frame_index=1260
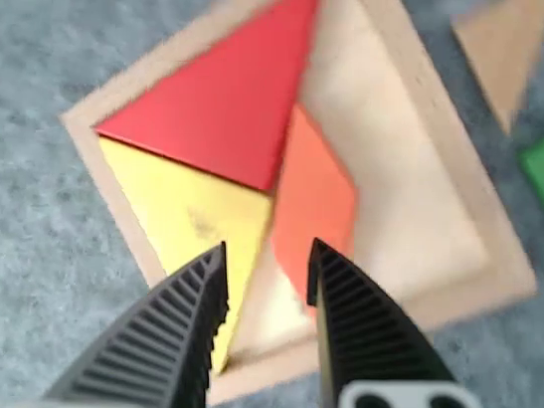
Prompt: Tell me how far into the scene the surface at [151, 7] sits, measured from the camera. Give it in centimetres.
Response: 16.3 centimeters from the camera.

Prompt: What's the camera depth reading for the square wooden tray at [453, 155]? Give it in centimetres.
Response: Approximately 13.8 centimeters.

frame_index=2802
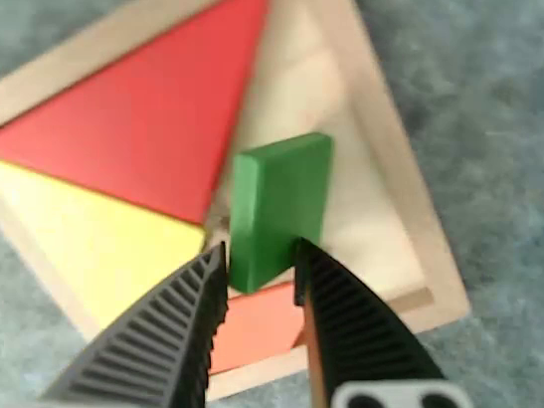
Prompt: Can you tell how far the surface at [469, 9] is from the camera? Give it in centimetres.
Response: Looks like 11.6 centimeters.

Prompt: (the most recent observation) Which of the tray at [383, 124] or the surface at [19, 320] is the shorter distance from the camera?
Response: Closer: the tray at [383, 124]

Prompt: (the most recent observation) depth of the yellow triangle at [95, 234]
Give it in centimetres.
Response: The yellow triangle at [95, 234] sits about 13.6 centimeters away.

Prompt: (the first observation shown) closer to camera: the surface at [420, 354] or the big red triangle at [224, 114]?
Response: The surface at [420, 354] is nearer.

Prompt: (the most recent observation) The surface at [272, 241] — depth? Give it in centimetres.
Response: Approximately 11.5 centimeters.

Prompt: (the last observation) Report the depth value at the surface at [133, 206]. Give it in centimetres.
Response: Roughly 13.2 centimeters from the viewpoint.

